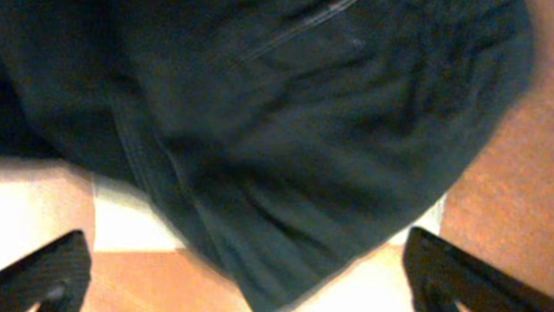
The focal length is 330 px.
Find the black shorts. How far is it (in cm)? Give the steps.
Pixel: (310, 98)
Endpoints: (32, 128), (494, 128)
Apparent size = 494 - 32 = 462 px
True size ~ 38.6 cm
Depth = focal length * true size / apparent size = 330 * 38.6 / 462 = 27.6 cm
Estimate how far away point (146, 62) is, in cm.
26.8
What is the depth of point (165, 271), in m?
0.30
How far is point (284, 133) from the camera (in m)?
0.28
